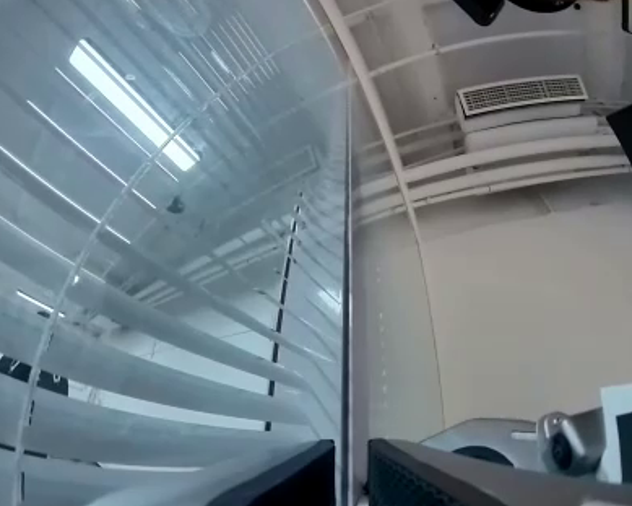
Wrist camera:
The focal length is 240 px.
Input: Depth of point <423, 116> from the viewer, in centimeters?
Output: 185.3 centimeters
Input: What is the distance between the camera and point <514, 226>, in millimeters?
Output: 1604 millimeters
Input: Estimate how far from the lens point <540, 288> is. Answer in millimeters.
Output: 1265 millimeters
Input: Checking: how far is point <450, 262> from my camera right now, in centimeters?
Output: 170.1 centimeters
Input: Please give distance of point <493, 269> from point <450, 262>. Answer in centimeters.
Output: 31.6 centimeters
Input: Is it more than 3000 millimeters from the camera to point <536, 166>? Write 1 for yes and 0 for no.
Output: 0
